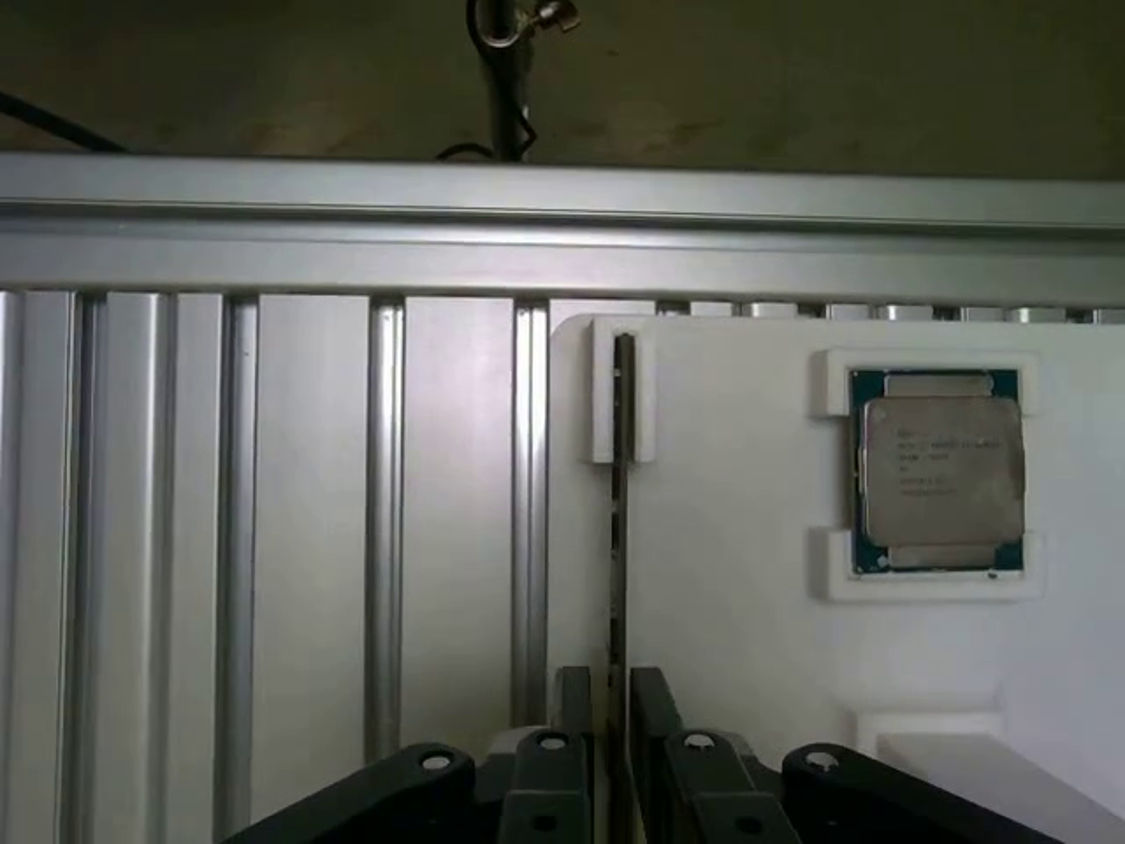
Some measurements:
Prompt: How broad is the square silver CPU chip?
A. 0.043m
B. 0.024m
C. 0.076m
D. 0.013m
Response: A. 0.043m

